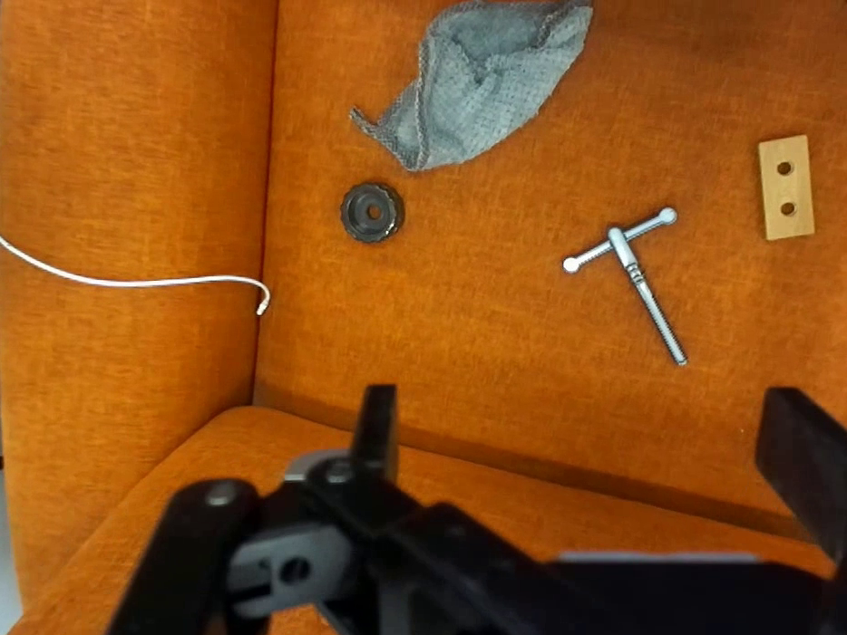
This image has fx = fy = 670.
<question>If the wooden block @ <787, 191> swapped spots with whatever lies at the centre of the frame, would the wooden block @ <787, 191> head right or left?</question>
<answer>left</answer>
<question>To get the wooden block @ <787, 191> more centred, should the arm rotate the camera a bit left?</question>
<answer>no</answer>
